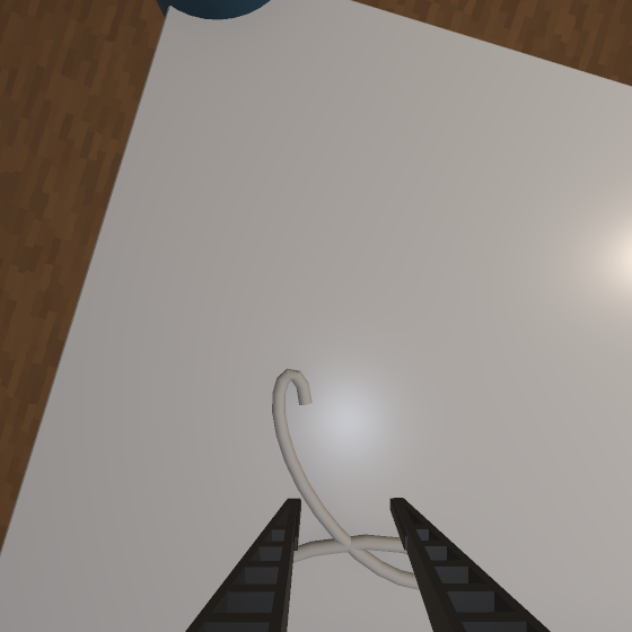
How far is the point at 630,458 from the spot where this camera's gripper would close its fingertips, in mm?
165

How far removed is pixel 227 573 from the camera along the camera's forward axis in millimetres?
207

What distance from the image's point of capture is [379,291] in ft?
0.678

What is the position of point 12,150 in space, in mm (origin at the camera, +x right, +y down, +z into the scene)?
(-879, -480, 1123)

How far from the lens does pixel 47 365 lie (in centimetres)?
112.3

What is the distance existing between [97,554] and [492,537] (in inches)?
8.32

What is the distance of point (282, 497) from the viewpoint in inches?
8.14

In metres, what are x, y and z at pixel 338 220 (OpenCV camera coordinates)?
(0.012, -0.051, 0.207)

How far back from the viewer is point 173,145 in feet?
0.679

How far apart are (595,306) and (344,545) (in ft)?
0.599

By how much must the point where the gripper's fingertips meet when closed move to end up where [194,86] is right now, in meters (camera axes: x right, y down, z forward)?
(-0.077, -0.197, 0.054)

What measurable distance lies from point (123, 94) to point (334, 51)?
118.8 centimetres

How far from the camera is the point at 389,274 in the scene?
0.207 metres

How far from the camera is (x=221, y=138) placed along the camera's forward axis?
0.207 metres

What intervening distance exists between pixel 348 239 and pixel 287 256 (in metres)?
0.034

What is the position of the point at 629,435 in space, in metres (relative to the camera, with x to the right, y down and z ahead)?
(0.167, 0.063, 0.206)

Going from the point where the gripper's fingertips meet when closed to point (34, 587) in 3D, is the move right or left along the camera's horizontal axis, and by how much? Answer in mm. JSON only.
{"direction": "left", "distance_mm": 163}

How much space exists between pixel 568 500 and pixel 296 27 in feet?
0.955

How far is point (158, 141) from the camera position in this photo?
0.679 feet

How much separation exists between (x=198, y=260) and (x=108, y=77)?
125.0cm

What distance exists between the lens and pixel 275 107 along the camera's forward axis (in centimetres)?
20.7
